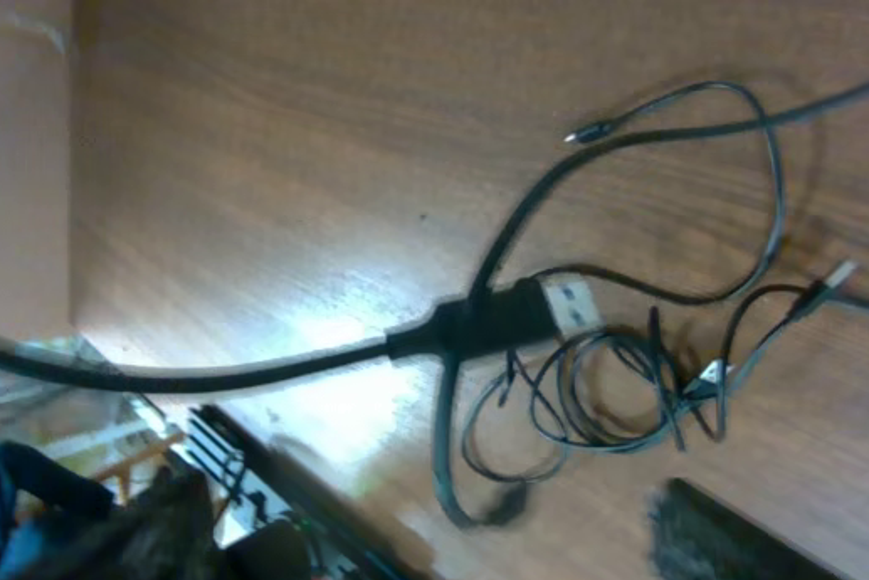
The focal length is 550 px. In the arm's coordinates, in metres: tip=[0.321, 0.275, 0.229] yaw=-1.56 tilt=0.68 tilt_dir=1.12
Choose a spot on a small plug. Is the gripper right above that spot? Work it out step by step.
Small plug: at (824, 286)
Where the gripper would land: (707, 315)
Error right in the picture ≈ 0.049 m
Error up in the picture ≈ 0.019 m
Picture right, in the arm's axes = (cos(yaw), sin(yaw)) = (cos(-1.56), sin(-1.56)) = (0.011, -1.000)
Picture up, in the arm's axes = (-sin(yaw), cos(yaw)) = (1.000, 0.011)
Move = error right × picture right + error up × picture up = 0.049 × (0.011, -1.000) + 0.019 × (1.000, 0.011) = (0.020, -0.049) m
New position = tip + move = (0.321, 0.275) + (0.020, -0.049) = (0.341, 0.226) m
Distance to move = √(0.020² + (-0.049)²) = 0.053 m
Lined up (within 0.02 m)? 0.053 ≥ 0.02, so no
